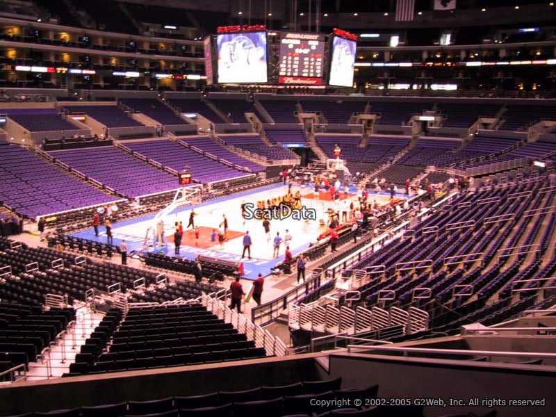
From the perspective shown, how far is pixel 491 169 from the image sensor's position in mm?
39906

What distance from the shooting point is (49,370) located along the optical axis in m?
9.79

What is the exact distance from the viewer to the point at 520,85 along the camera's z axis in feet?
173

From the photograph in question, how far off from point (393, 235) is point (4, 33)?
3887cm

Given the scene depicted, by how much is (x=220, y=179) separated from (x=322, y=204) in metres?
10.3

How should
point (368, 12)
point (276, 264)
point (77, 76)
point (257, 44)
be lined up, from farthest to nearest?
point (368, 12), point (77, 76), point (257, 44), point (276, 264)

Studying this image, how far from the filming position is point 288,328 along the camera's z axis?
45.6ft

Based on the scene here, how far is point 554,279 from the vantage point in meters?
11.7

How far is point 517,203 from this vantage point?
23344 mm

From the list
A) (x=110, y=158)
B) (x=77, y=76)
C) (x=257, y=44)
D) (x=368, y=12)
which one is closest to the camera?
(x=257, y=44)

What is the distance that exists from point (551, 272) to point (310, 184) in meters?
31.3

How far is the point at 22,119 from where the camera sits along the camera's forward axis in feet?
122

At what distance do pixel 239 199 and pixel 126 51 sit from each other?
929 inches

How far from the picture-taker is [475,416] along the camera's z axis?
3979mm

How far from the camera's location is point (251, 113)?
5631 cm

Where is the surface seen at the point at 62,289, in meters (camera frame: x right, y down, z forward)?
(-7.24, 2.71, 16.03)

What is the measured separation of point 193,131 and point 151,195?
17.5 m

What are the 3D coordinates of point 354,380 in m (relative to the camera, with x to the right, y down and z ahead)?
(0.90, 2.01, 5.59)

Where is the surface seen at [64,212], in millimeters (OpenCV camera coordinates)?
(-12733, 228, 28578)

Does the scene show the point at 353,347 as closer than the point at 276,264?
Yes

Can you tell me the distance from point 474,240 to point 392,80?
45.1 metres

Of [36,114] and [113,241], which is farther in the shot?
[36,114]

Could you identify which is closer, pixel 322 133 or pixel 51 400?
pixel 51 400
